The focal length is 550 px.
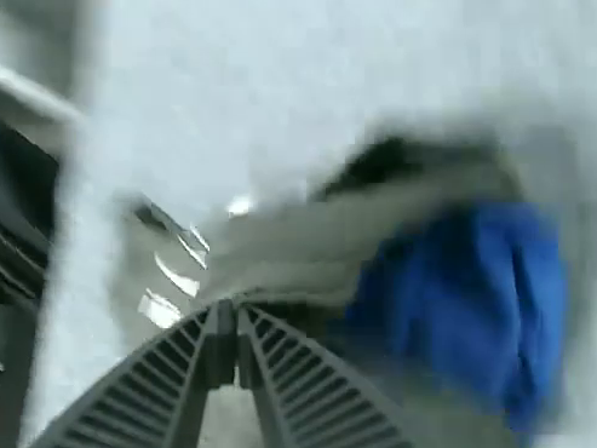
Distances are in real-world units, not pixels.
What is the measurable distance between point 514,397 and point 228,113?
24.5 cm

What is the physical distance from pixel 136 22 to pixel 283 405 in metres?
0.406

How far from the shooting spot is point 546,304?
9.65 inches

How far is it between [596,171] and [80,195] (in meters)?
0.357

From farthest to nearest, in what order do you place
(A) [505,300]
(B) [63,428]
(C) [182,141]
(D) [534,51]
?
(C) [182,141] → (D) [534,51] → (A) [505,300] → (B) [63,428]

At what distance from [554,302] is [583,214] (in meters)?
0.049

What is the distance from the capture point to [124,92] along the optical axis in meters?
0.426

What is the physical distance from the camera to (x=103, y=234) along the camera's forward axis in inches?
16.36

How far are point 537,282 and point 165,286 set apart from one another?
0.681ft

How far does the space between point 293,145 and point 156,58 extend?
0.481 ft

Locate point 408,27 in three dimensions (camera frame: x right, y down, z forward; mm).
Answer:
(63, -114, 321)

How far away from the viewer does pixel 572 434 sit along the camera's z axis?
25.5cm

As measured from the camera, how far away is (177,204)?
1.261 ft

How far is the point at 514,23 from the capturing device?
29.3 centimetres

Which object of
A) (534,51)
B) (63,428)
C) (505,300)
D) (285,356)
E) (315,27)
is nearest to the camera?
(63,428)

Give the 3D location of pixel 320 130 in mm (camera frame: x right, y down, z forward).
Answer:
(13, -58, 340)

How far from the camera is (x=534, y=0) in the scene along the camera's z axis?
0.290 metres

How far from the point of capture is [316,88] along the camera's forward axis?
345 millimetres

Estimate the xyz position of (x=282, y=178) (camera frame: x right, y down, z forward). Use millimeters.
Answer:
(-10, -29, 347)

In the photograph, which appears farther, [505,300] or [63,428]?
[505,300]

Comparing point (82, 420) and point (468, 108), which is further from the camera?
point (468, 108)

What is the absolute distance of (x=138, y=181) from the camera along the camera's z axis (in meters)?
0.405

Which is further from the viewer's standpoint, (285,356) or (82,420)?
(285,356)
